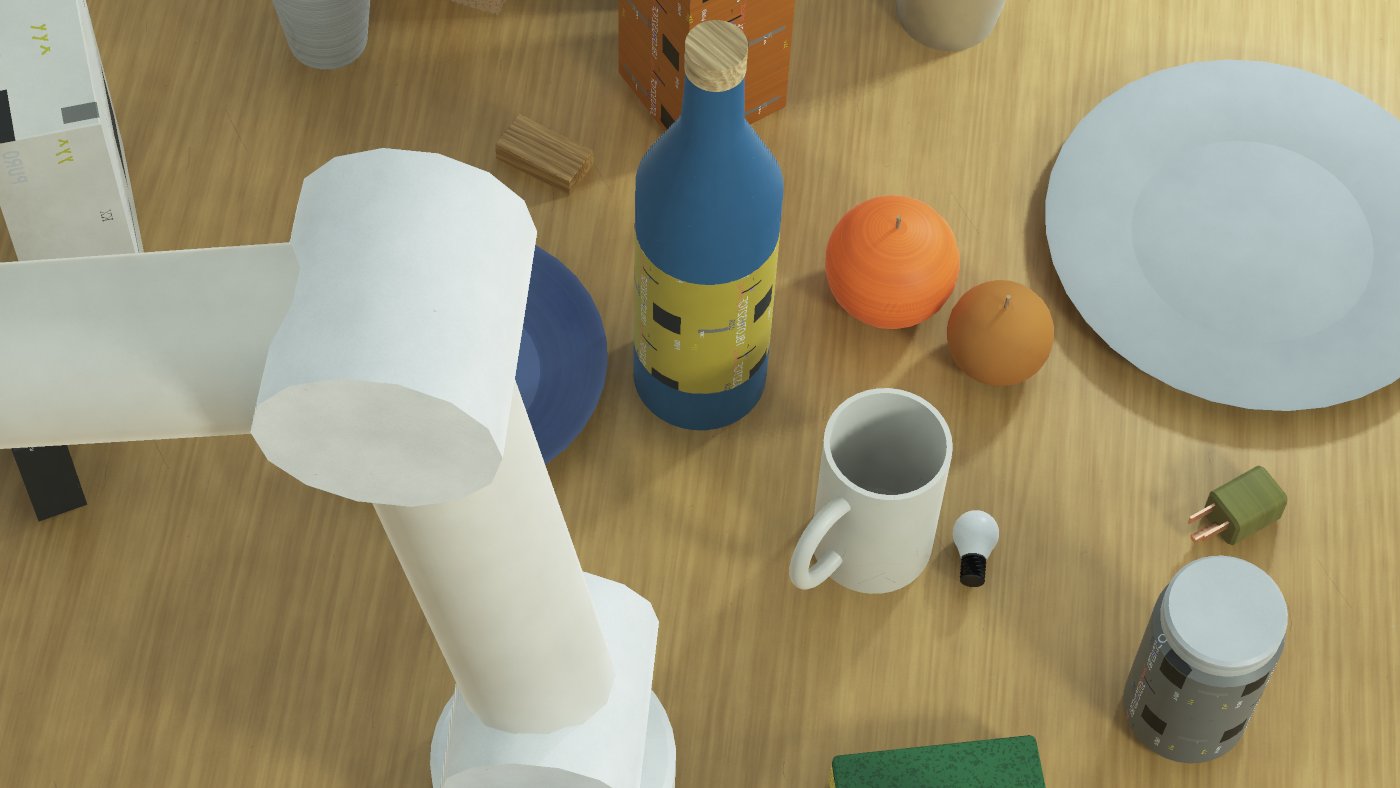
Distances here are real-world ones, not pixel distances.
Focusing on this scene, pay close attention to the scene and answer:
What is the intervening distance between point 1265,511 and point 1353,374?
0.374ft

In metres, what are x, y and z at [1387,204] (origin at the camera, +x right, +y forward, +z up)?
(0.406, 1.642, 0.112)

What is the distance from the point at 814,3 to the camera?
171.9 centimetres

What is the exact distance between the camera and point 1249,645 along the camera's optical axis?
1.37m

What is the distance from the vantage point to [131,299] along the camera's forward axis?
1062 millimetres

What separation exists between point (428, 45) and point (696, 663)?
17.47 inches

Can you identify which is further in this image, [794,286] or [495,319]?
[794,286]

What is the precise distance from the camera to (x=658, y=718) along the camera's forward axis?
4.698 feet

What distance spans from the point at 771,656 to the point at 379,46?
46.9 cm

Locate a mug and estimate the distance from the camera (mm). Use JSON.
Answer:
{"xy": [867, 523], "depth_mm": 1444}

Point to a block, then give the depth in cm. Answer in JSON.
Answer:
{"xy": [544, 154], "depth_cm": 163.7}

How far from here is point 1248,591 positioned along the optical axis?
138.2 centimetres

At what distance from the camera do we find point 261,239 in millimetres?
1619

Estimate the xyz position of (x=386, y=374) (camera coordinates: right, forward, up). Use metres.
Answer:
(-0.114, 1.015, 0.007)

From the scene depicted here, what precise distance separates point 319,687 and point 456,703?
0.480 ft

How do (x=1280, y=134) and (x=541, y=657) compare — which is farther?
(x=1280, y=134)

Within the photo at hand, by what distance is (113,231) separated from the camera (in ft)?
4.75

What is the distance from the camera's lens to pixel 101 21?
1697 millimetres

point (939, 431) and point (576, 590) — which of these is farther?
point (939, 431)
